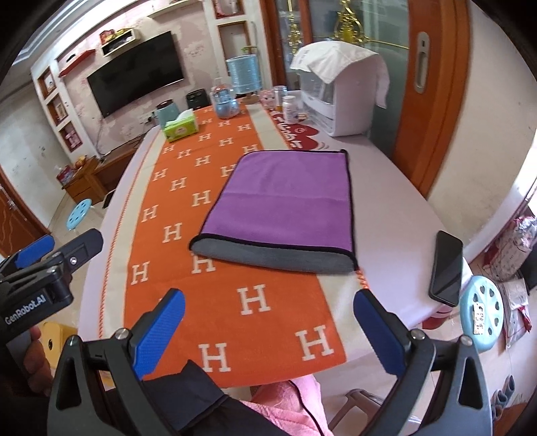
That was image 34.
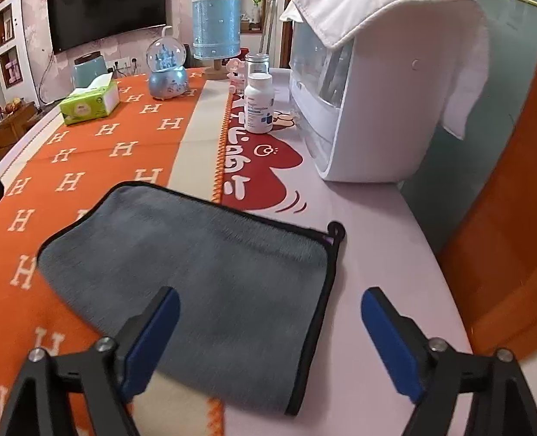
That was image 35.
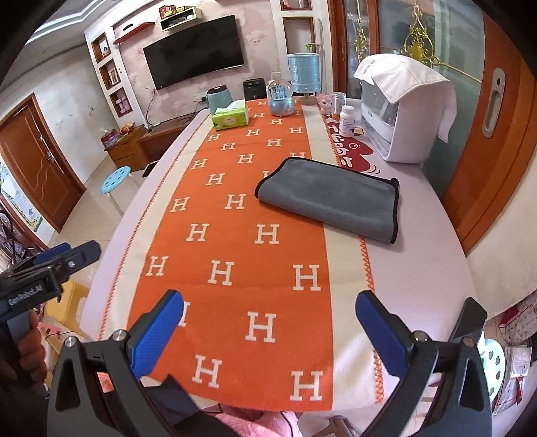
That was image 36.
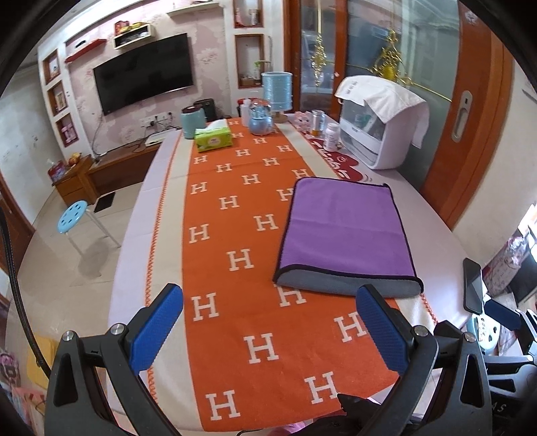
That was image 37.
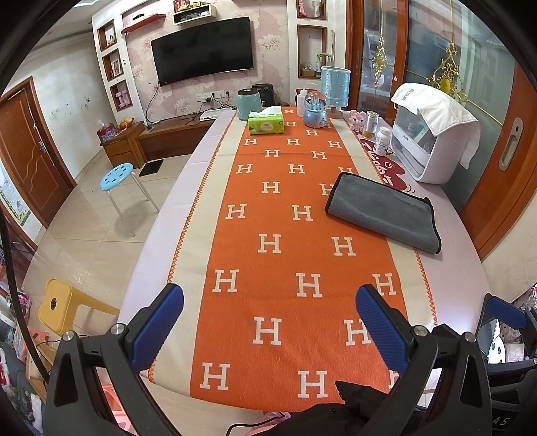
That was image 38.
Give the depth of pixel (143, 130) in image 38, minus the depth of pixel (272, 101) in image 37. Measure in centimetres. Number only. 122.2
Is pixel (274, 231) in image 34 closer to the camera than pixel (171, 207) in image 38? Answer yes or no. yes
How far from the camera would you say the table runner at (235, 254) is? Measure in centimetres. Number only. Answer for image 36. 37.8
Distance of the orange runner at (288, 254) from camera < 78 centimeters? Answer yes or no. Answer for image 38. yes
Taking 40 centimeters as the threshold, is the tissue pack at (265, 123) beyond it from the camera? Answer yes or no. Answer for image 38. yes
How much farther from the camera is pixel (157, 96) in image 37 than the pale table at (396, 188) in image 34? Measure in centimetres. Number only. 125.8
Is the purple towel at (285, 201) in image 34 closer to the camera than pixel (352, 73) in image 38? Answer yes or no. yes
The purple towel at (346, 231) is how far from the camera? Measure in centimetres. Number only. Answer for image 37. 43.5
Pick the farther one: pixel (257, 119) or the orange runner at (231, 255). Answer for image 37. pixel (257, 119)
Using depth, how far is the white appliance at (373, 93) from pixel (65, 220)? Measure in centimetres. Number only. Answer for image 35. 42.2
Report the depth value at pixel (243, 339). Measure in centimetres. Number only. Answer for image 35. 19.7
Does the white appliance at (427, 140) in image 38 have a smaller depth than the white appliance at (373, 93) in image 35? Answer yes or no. no
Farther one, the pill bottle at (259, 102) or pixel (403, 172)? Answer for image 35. pill bottle at (259, 102)
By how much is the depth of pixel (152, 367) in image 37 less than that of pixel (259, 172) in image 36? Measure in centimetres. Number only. 27.7
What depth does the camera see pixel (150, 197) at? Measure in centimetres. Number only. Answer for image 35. 31.5
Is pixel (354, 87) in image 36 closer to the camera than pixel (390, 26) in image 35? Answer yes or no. no
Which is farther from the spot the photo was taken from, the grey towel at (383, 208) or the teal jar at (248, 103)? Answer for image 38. teal jar
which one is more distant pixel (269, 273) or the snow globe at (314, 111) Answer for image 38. snow globe at (314, 111)
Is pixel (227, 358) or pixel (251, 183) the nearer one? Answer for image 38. pixel (227, 358)
